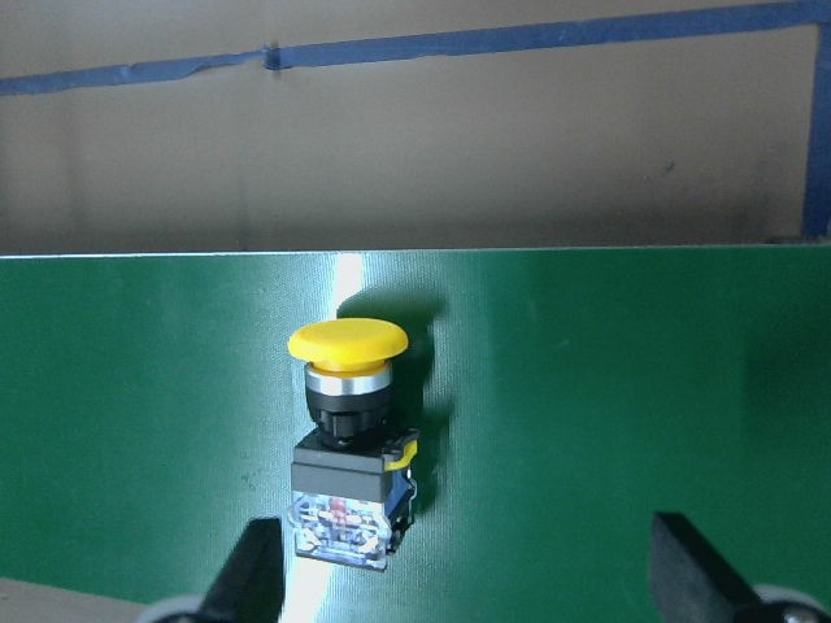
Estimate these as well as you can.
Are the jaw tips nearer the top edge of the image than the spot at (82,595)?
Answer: Yes.
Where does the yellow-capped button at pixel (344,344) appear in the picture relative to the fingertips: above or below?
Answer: Above.
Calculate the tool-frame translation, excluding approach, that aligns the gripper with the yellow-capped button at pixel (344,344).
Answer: Left by 0.035 meters; up by 0.043 meters.
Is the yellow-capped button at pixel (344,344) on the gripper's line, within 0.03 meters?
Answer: No.
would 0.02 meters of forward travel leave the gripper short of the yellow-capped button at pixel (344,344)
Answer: Yes.
